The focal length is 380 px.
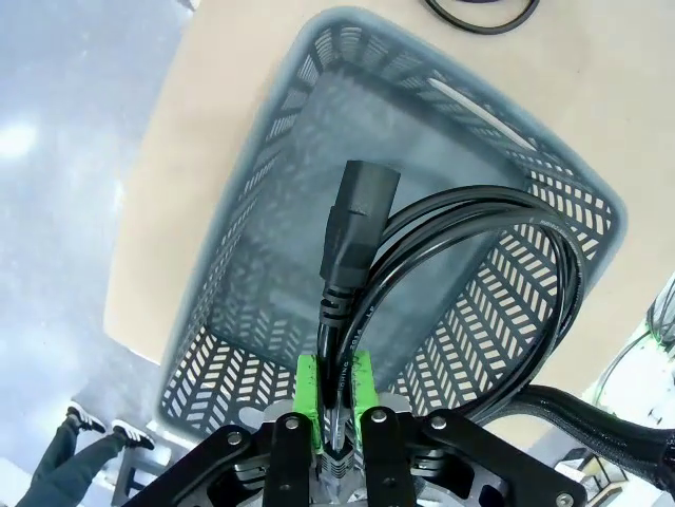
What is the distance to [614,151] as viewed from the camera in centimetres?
29.2

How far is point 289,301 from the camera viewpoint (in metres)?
0.34

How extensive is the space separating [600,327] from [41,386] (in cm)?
222.7

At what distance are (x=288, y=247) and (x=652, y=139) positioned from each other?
15.24 inches

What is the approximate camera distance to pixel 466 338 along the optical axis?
30.4 centimetres

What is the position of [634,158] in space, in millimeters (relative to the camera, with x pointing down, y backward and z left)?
(-101, -294, -301)

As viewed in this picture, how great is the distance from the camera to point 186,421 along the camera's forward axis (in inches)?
10.34

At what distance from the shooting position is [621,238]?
7.60 inches

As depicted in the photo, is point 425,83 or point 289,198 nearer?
point 425,83

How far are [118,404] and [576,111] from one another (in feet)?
6.35

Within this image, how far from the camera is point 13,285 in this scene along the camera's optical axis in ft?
3.99

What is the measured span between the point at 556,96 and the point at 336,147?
0.20 metres

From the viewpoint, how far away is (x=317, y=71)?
9.22 inches

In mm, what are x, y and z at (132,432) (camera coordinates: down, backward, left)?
(887, -1621, 1047)

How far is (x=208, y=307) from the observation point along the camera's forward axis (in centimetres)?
31.1

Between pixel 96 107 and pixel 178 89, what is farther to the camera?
pixel 96 107

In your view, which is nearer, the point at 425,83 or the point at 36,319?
the point at 425,83
